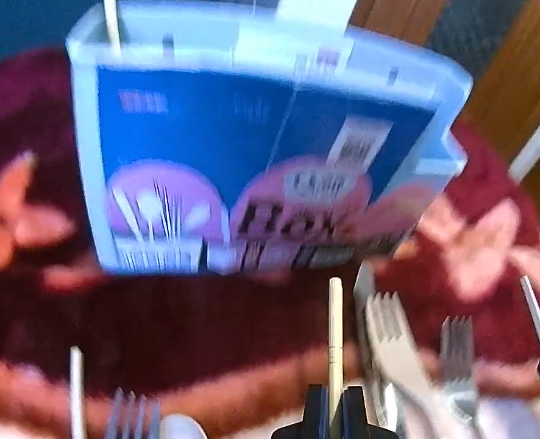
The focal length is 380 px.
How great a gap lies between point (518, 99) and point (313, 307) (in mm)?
1495

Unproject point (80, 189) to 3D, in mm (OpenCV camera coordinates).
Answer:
(-121, -24, 220)

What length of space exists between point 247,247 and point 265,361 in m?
0.056

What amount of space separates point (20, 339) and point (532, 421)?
275mm

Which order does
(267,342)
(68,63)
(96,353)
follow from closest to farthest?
1. (96,353)
2. (267,342)
3. (68,63)

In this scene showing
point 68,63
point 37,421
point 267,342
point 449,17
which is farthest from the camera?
point 449,17

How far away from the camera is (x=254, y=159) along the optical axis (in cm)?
14.2

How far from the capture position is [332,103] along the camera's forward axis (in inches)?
4.96

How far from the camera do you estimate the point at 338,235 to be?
19.2 cm

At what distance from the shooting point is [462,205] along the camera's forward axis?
0.300 meters

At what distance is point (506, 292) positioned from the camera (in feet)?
0.731

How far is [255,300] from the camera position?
0.595 feet

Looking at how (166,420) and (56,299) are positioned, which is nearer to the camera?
(166,420)

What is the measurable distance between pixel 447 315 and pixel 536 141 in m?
1.494

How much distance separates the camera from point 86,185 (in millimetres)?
146

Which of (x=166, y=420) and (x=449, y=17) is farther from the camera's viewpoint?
(x=449, y=17)

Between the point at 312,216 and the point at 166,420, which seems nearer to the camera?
the point at 166,420

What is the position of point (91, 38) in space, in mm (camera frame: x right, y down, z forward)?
(-74, -76, 128)

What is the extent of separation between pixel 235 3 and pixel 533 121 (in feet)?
3.941

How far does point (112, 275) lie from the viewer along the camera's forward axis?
17.6cm

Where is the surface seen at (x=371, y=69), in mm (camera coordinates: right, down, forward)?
(52, -85, 193)

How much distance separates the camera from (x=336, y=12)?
133.0 cm

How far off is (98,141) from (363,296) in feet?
0.476
